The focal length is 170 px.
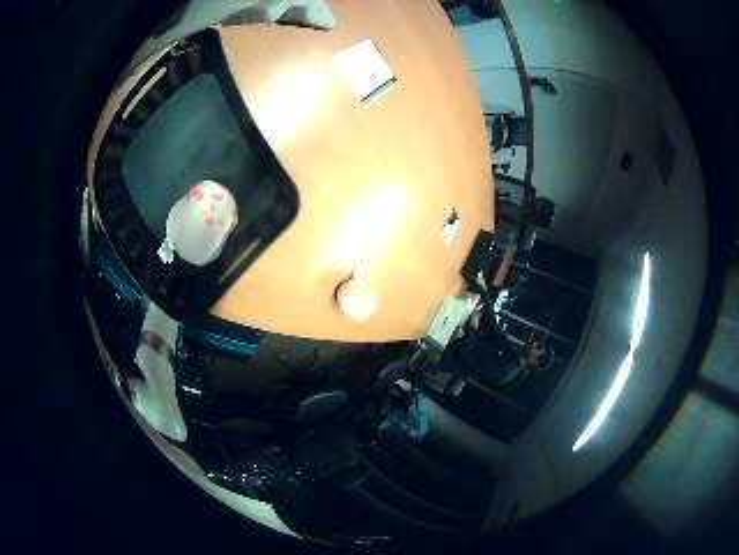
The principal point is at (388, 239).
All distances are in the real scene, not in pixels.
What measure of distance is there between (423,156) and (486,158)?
0.740m

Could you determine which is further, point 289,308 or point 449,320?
point 449,320

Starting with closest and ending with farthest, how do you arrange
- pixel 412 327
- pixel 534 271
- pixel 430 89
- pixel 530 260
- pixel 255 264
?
1. pixel 255 264
2. pixel 430 89
3. pixel 412 327
4. pixel 534 271
5. pixel 530 260

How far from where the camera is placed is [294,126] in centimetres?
29.1

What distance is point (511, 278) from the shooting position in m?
4.130

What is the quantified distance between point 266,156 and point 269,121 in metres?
0.120

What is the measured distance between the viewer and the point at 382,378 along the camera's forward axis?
148.0cm

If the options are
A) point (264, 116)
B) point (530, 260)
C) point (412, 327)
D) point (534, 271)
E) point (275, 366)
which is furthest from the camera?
point (530, 260)

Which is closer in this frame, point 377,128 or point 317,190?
point 317,190

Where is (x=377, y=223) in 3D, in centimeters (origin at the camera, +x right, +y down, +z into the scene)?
(-3.8, -3.7, 53.6)

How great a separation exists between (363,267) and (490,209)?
1369 mm

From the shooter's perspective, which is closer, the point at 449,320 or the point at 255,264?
the point at 255,264

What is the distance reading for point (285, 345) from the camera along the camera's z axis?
1.185m

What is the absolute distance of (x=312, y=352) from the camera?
1418 millimetres

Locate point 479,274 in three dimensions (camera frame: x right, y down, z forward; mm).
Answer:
(658, 287, 1164)

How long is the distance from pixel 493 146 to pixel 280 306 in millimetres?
2952

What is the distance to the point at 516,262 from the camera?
391.7cm

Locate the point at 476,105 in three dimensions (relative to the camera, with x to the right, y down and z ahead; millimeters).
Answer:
(501, -745, 769)

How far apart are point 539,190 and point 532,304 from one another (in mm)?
2935

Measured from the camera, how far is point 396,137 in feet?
1.576

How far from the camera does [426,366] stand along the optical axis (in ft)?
7.476

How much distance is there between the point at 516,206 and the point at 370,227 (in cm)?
356.5

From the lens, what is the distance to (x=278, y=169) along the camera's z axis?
217mm
